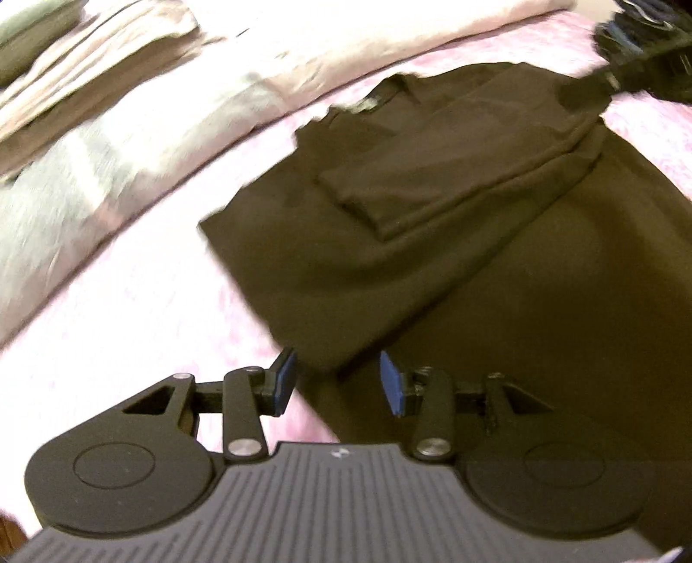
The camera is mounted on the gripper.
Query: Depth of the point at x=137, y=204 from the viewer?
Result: 345 millimeters
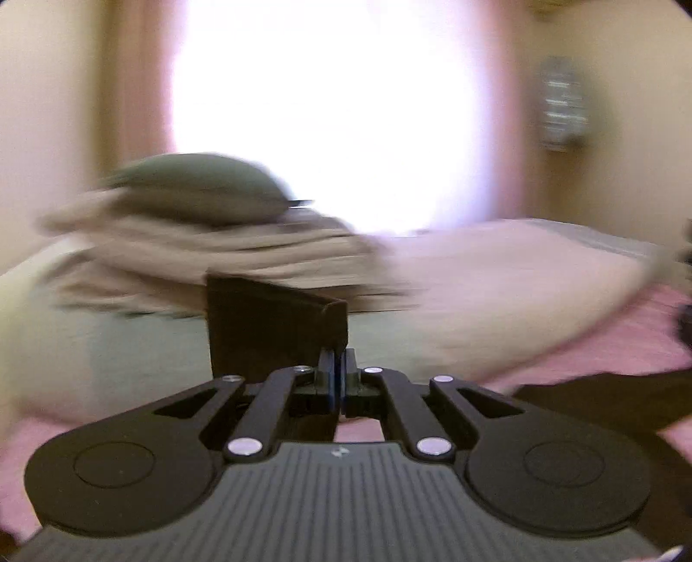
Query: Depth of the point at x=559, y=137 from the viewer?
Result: 1392 millimeters
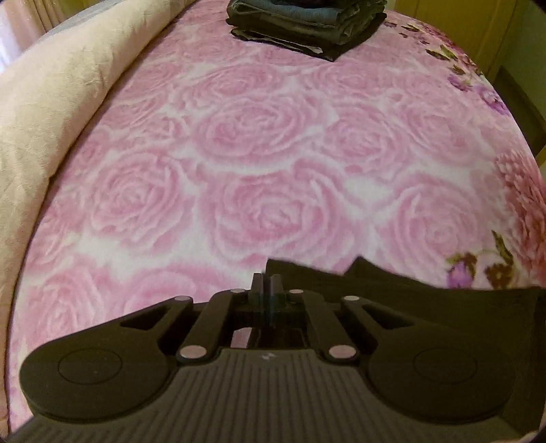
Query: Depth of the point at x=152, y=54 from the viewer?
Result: 367 millimeters
